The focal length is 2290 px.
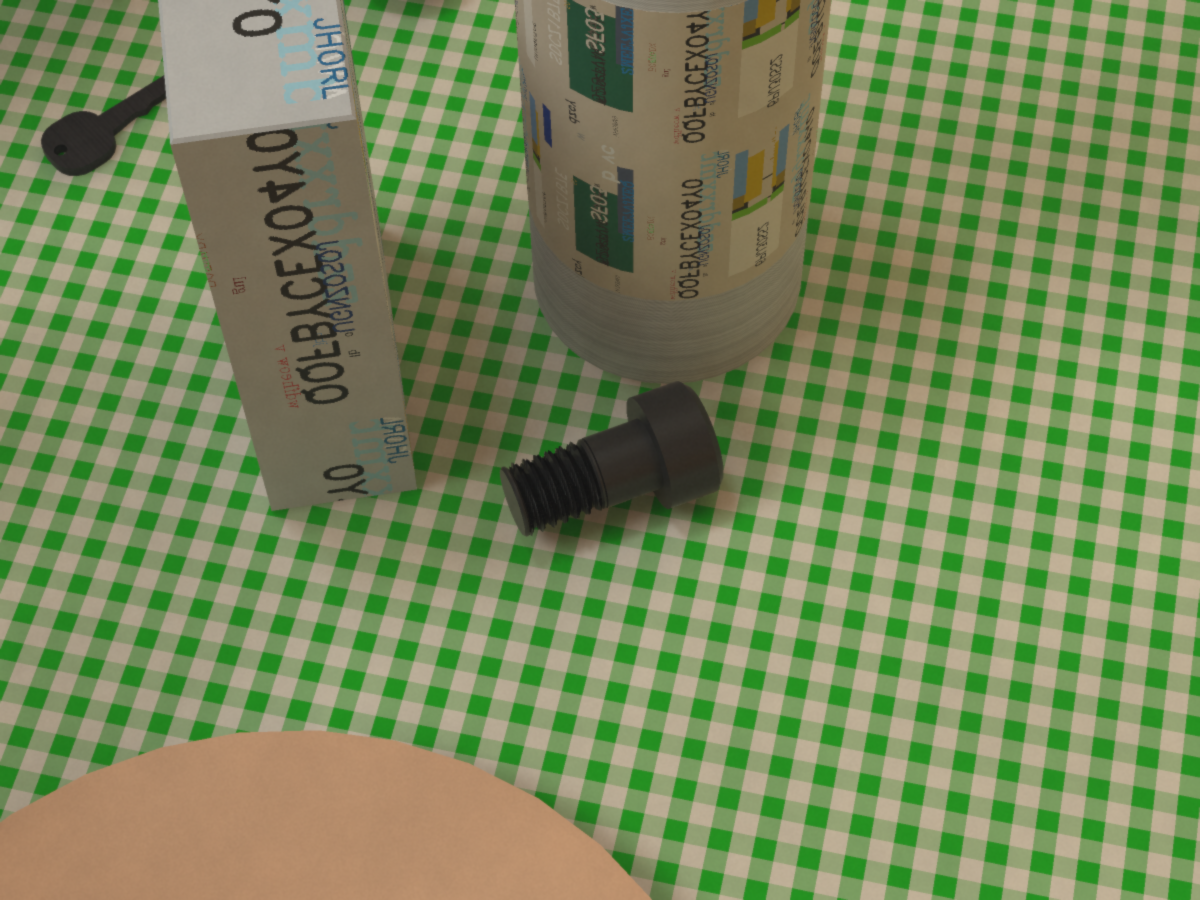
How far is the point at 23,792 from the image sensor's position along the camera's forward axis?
57.0cm

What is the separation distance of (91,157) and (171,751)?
198mm

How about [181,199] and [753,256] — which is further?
[181,199]

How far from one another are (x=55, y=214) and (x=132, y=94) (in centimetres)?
4.6

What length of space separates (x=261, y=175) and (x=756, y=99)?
0.392 feet

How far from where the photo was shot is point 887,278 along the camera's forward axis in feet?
2.121

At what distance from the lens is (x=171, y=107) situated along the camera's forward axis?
1.579ft

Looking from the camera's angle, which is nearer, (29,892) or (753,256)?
(29,892)

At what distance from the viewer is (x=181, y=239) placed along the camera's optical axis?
0.657 meters

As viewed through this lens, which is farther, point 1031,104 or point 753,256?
point 1031,104

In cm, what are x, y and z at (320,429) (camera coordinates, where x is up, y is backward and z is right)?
(0.5, -57.9, -7.1)

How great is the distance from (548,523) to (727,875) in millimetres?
103

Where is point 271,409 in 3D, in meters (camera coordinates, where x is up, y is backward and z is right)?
(0.010, -0.568, -0.082)

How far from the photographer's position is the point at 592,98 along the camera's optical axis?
0.533 m

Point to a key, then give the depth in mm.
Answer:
(96, 131), 673 mm

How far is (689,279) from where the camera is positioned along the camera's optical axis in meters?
0.587

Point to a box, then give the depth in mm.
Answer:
(290,239), 511 mm

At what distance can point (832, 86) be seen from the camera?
683 mm

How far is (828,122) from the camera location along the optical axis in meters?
0.676
